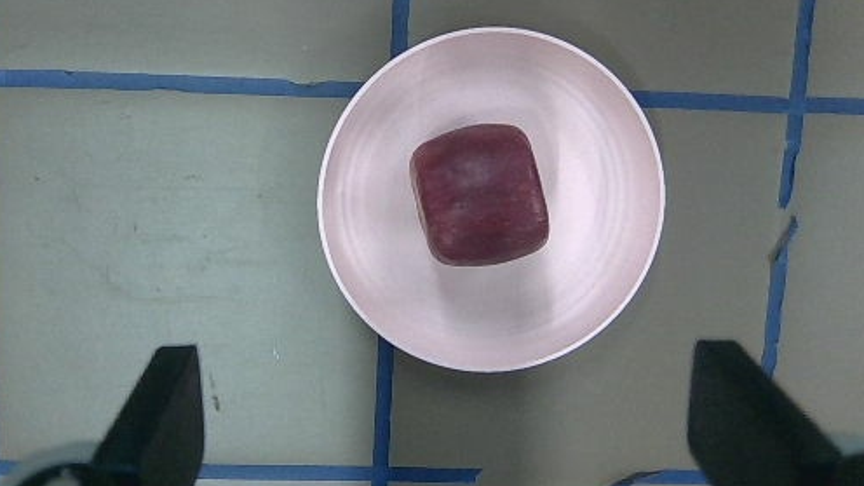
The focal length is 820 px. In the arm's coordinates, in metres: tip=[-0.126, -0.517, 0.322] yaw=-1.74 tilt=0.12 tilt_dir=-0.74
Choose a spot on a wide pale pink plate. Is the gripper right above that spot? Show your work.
Wide pale pink plate: pixel (516, 314)
Spot straight below the gripper: (384, 176)
Offset right in the image ≈ 0.077 m
Offset up in the image ≈ -0.084 m
Image right, in the arm's axes = (cos(yaw), sin(yaw)) = (cos(-1.74), sin(-1.74)) = (-0.168, -0.986)
Image up, in the arm's axes = (-sin(yaw), cos(yaw)) = (0.986, -0.168)
Move = offset right × image right + offset up × image up = 0.077 × (-0.168, -0.986) + (-0.084) × (0.986, -0.168) = (-0.096, -0.062) m
Target = tip + move = (-0.126, -0.517) + (-0.096, -0.062) = (-0.222, -0.579) m
Distance to move = √((-0.096)² + (-0.062)²) = 0.114 m
Lined up (within 0.02 m)? 0.114 ≥ 0.02, so no
